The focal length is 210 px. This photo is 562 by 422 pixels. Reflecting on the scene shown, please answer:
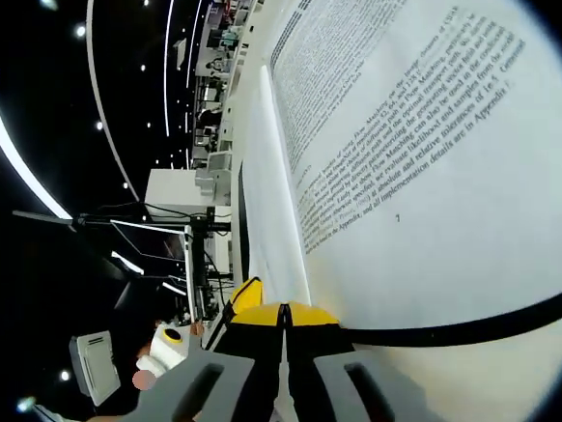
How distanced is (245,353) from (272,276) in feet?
0.37

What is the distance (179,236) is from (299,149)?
0.52 m

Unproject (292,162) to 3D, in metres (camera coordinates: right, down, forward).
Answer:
(0.007, -0.032, 0.134)

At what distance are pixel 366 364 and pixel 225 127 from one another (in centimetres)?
298.0

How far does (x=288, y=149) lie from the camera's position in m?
0.14

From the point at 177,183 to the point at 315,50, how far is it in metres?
4.83

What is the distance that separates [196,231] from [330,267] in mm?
572

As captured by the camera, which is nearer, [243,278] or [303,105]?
[303,105]

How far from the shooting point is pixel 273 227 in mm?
168

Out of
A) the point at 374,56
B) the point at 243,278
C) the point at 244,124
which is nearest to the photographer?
the point at 374,56

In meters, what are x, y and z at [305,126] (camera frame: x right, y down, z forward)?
(0.015, -0.051, 0.114)

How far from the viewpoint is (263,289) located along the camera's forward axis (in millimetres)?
215

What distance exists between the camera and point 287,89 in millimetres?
142

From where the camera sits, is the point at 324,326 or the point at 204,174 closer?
the point at 324,326

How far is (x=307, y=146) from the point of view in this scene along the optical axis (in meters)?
0.11

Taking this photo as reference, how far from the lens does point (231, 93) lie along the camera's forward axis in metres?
2.28

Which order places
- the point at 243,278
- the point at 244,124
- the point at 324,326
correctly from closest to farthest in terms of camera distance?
1. the point at 324,326
2. the point at 243,278
3. the point at 244,124

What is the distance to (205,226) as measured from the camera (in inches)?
26.11

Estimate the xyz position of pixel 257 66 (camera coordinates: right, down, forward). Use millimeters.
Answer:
(-53, -332, 380)

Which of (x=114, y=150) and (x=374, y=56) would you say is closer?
(x=374, y=56)

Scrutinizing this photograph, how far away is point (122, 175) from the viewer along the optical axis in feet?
9.92

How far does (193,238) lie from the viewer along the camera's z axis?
0.54 meters

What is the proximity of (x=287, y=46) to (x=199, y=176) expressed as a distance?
3.88 metres
